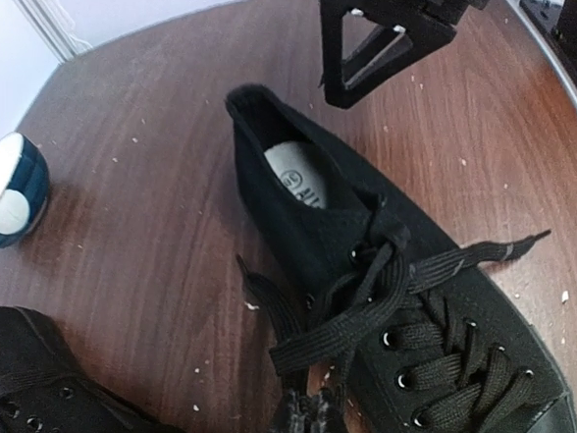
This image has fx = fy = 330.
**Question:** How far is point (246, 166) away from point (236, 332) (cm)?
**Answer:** The Euclidean distance from point (246, 166) to point (236, 332) measures 9.0 centimetres.

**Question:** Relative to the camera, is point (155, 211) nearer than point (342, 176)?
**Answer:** No.

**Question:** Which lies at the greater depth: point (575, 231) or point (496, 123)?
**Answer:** Measured from the camera, the farther of point (575, 231) and point (496, 123) is point (496, 123).

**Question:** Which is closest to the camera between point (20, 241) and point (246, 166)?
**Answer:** Between point (20, 241) and point (246, 166), the one more in the foreground is point (246, 166).

